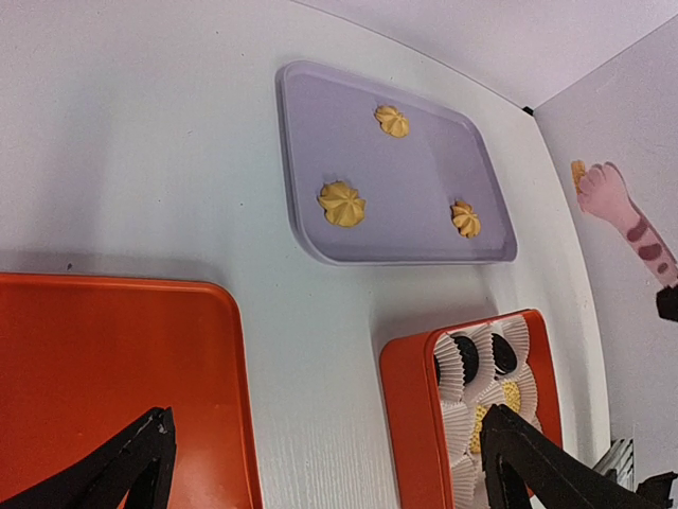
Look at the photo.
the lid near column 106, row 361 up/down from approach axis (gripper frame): 5.3 cm down
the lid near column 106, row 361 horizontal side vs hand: left
